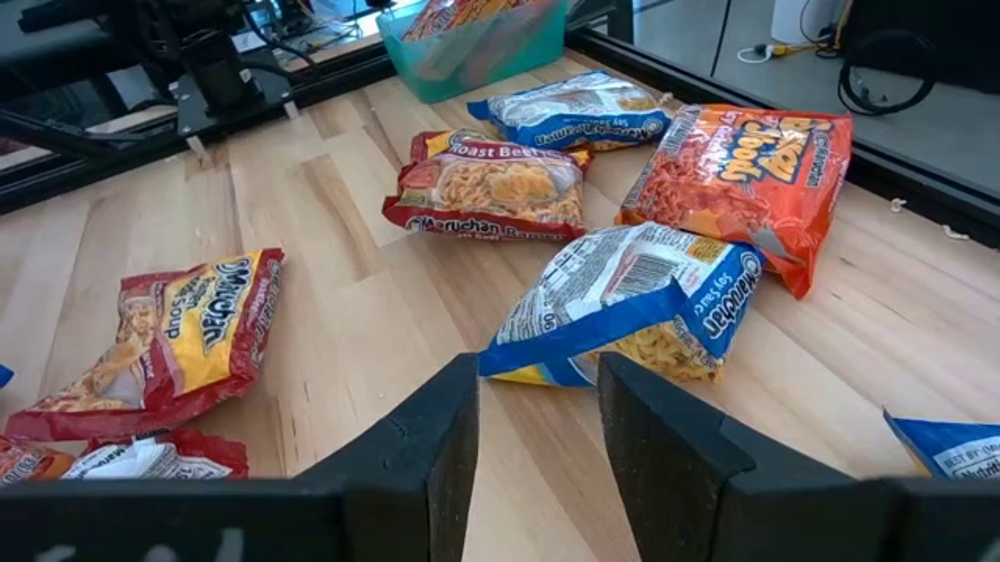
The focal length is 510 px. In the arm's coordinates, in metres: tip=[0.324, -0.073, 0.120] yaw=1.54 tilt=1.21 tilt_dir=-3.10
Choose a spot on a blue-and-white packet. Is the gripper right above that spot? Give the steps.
Blue-and-white packet: pixel (627, 305)
Where the gripper would land: below the image
Offset right in the image ~ 0.033 m
Offset up in the image ~ 0.086 m
Image right, in the arm's axes = (cos(yaw), sin(yaw)) = (cos(1.54), sin(1.54)) = (0.031, 1.000)
Image up, in the arm's axes = (-sin(yaw), cos(yaw)) = (-1.000, 0.031)
Move = offset right * image right + offset up * image up = 0.033 * (0.031, 1.000) + 0.086 * (-1.000, 0.031) = (-0.085, 0.036) m
Target = tip + move = (0.324, -0.073) + (-0.085, 0.036) = (0.239, -0.037) m
Distance to move = sqrt((-0.085)**2 + 0.036**2) = 0.092 m
Lined up (within 0.02 m)? 0.092 >= 0.02, so no
